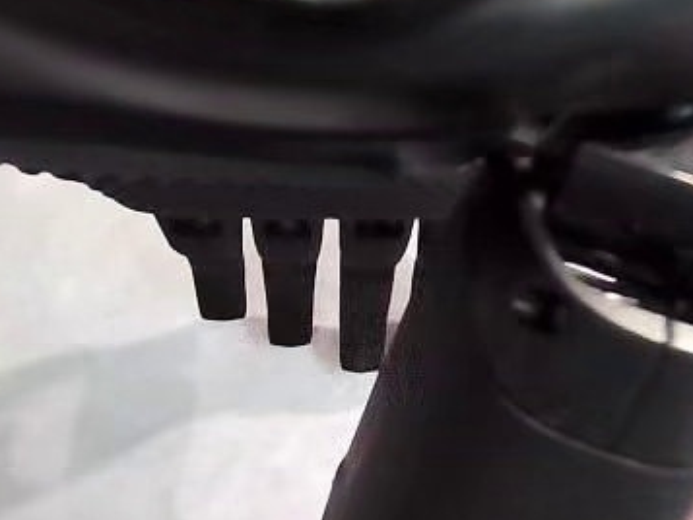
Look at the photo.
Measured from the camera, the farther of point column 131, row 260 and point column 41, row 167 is point column 131, row 260.
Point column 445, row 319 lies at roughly 2.4 in from the camera.
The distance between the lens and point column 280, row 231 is 4.9 in.
